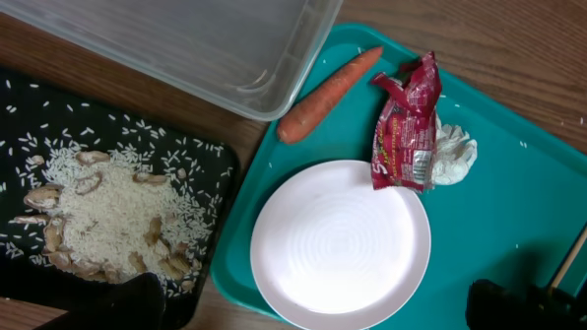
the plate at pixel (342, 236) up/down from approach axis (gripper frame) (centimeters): 13.1 down
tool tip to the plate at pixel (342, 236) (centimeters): 24.4
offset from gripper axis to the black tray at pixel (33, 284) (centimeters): 26.3 left / 14.6 down
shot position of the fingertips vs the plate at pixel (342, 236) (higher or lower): lower
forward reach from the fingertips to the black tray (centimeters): 15.0
